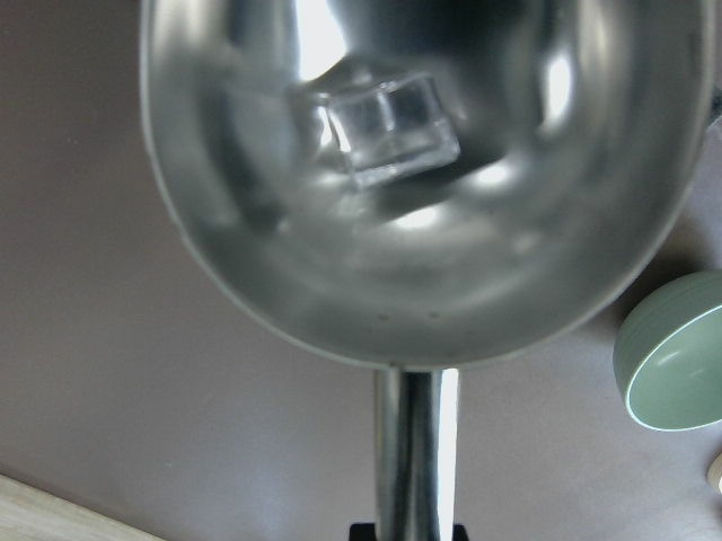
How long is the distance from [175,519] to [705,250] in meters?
0.481

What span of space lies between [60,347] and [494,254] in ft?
0.984

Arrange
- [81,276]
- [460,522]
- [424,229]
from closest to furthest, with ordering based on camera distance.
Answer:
1. [424,229]
2. [81,276]
3. [460,522]

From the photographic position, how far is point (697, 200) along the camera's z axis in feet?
1.078

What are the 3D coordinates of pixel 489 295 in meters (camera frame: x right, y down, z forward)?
(0.035, 0.007, 0.143)

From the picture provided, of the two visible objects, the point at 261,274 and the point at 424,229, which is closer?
the point at 261,274

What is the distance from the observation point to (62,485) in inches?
16.40

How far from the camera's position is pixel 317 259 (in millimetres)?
132

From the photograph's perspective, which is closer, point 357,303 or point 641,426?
point 357,303

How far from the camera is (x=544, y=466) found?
500 mm

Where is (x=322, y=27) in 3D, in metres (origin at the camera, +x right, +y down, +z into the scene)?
(-0.012, -0.071, 0.153)

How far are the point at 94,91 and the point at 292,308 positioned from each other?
0.600ft

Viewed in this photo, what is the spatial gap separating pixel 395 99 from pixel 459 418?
0.340 m

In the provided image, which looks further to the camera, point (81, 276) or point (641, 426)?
point (641, 426)

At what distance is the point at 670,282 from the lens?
0.352 meters

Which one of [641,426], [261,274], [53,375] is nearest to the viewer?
[261,274]

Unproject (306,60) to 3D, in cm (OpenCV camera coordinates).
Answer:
(-1.6, -6.0, 15.0)

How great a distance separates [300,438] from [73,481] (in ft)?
0.604

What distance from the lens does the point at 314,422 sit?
41.1cm

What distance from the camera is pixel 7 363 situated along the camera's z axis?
13.09 inches

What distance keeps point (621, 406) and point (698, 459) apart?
16.3cm

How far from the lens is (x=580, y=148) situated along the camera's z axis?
0.139 meters

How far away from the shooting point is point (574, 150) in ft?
0.459
